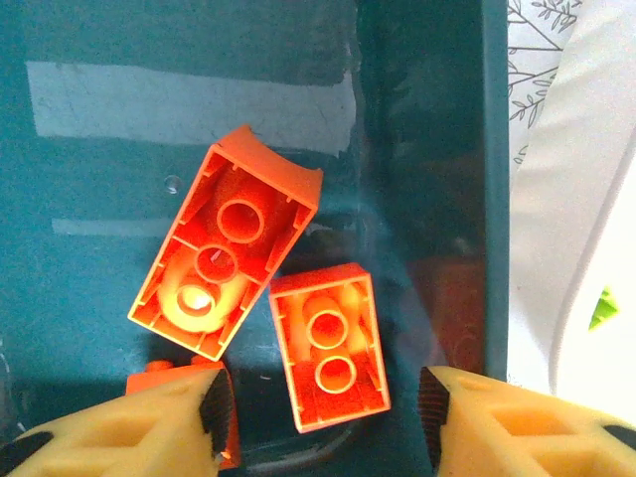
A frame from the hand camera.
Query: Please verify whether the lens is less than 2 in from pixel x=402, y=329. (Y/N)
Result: N
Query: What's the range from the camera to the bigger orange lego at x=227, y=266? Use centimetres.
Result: The depth of the bigger orange lego at x=227, y=266 is 11.7 cm.
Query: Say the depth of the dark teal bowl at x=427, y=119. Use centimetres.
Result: Looking through the camera, the dark teal bowl at x=427, y=119 is about 10.5 cm away.
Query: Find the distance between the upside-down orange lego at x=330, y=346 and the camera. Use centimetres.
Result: The range from the camera to the upside-down orange lego at x=330, y=346 is 12.6 cm.
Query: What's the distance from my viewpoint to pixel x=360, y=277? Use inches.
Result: Looking through the camera, pixel x=360, y=277 is about 5.0 in away.
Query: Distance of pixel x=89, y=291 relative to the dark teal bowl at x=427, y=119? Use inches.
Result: The real-world distance between the dark teal bowl at x=427, y=119 and pixel x=89, y=291 is approximately 4.9 in.
